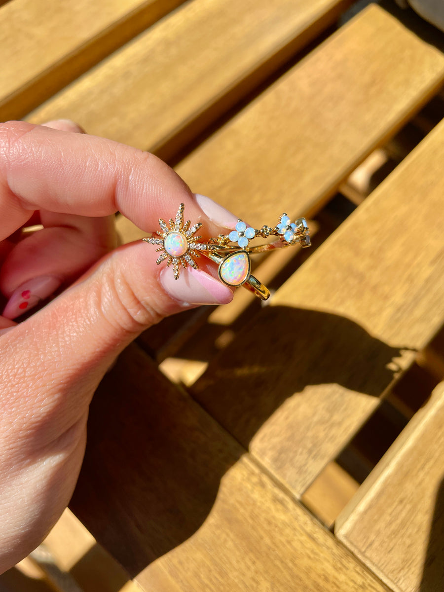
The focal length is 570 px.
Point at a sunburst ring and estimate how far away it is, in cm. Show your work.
Location: (178, 242)
Edges: (170, 218), (185, 267)
Size in pixels = √((185 - 170)² + (267 - 218)²) = 51 px
True size ≈ 1.2 cm
Distance from the camera = focal length × true size / size in pixels = 570 × 1.2 / 51 = 13.4 cm
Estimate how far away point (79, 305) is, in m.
0.138
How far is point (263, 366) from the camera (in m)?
0.151
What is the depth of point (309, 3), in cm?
18.9
